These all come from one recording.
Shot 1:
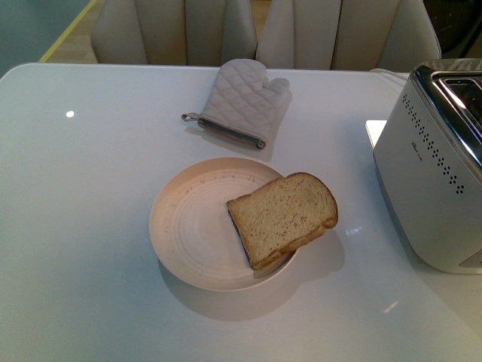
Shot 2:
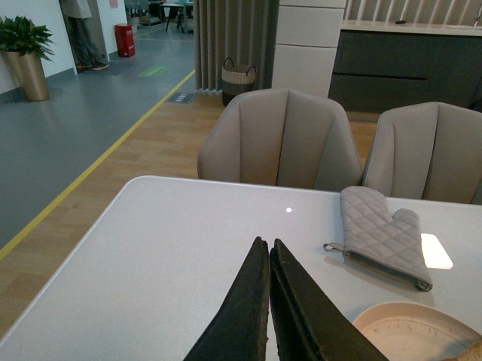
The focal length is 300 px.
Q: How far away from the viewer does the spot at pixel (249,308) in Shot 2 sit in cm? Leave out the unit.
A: 6.7
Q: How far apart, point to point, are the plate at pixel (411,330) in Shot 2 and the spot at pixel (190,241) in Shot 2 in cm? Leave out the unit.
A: 39.3
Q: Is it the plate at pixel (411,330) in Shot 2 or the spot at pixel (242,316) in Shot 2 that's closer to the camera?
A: spot at pixel (242,316) in Shot 2
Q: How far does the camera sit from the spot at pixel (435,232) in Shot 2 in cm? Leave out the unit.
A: 61.8
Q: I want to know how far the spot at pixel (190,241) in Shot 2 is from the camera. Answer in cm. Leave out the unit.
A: 59.1
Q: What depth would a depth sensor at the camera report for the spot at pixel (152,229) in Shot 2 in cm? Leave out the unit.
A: 62.0
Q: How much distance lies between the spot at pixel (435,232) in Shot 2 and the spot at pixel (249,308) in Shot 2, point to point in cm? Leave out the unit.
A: 68.6
